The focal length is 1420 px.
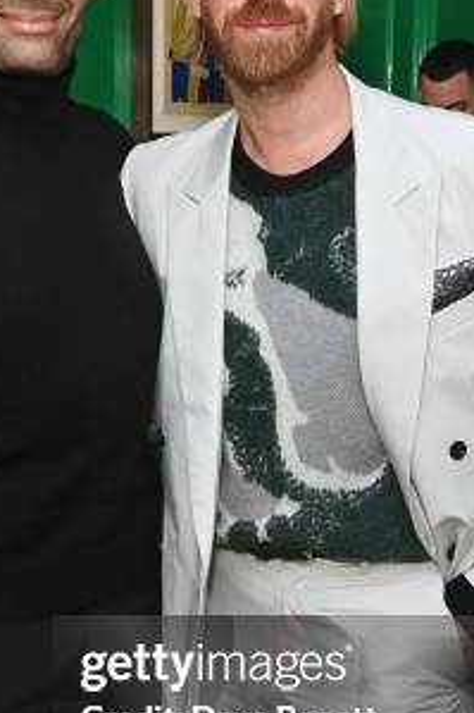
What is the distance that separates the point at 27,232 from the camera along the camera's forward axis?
180 centimetres

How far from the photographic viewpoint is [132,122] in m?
3.40

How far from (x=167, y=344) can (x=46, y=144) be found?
310 millimetres

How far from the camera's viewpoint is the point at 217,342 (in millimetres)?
1824

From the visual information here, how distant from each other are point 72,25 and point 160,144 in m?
0.25

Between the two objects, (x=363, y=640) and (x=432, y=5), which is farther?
(x=432, y=5)

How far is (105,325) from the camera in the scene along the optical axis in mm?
1839

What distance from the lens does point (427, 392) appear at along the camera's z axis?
5.81 ft

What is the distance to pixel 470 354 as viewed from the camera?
179 cm

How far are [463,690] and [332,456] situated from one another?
369mm

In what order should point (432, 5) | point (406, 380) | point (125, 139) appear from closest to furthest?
point (406, 380) < point (125, 139) < point (432, 5)

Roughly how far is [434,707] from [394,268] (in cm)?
57

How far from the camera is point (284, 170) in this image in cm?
187

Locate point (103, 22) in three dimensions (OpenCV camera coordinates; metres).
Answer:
(-0.31, -0.77, 3.32)

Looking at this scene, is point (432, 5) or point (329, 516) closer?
point (329, 516)

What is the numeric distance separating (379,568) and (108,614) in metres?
0.36

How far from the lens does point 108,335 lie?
1841 millimetres

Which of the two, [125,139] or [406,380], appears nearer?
[406,380]

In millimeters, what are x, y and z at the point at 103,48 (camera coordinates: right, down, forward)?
(-309, -709, 3325)

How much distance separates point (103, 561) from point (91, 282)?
364mm

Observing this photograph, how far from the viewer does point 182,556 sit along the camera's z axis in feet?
6.18

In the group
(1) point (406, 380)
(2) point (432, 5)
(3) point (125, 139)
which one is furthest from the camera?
(2) point (432, 5)

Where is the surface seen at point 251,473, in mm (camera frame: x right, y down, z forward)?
(19, 152, 1846)
